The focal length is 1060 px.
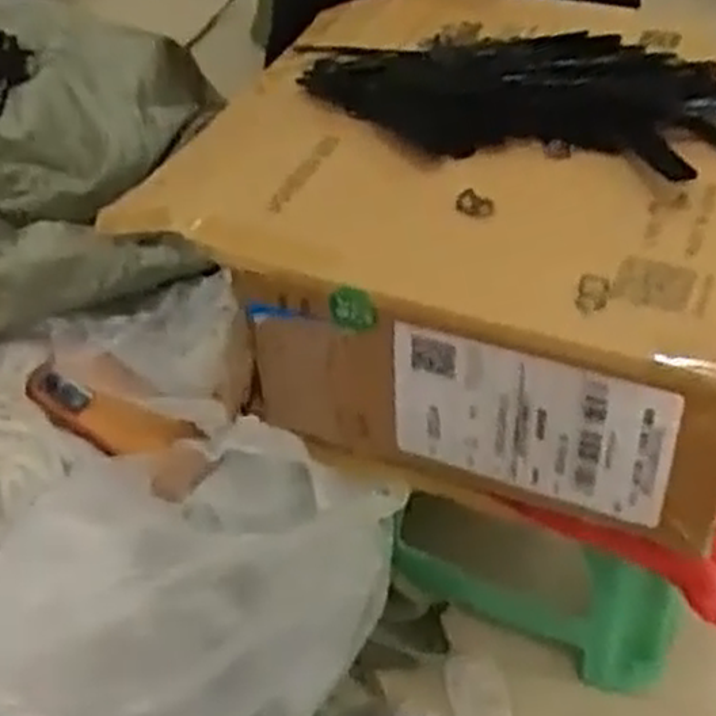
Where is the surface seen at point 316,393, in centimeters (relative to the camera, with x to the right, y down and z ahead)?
(-2.5, 2.1, 64.9)

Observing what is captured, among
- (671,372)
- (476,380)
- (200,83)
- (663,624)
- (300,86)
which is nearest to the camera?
(671,372)

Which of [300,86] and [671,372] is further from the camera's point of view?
[300,86]

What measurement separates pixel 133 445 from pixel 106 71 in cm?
41.6

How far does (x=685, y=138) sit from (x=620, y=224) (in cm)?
9.4

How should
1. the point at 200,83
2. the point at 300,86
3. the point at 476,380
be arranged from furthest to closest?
the point at 200,83 → the point at 300,86 → the point at 476,380

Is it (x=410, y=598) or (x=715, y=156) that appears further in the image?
(x=410, y=598)

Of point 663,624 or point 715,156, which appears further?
point 663,624

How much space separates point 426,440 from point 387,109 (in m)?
0.218

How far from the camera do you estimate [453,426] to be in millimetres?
608

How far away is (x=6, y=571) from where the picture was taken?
693mm

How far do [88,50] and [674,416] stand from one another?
0.809 m

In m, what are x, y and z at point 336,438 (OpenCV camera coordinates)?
(-0.013, 0.050, 0.664)

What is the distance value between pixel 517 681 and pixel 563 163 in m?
0.392

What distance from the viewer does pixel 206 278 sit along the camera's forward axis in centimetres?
93.9

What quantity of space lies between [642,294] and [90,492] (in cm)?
41.7

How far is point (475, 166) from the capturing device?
64.6 centimetres

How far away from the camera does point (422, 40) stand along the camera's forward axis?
76.7 cm

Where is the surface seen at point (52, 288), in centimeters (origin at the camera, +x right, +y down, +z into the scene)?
(-25.5, -5.8, 87.5)

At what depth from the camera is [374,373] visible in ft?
2.085

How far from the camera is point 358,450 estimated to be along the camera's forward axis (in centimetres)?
66.5

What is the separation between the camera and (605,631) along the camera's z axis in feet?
2.678

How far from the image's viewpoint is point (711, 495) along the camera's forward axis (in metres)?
0.562
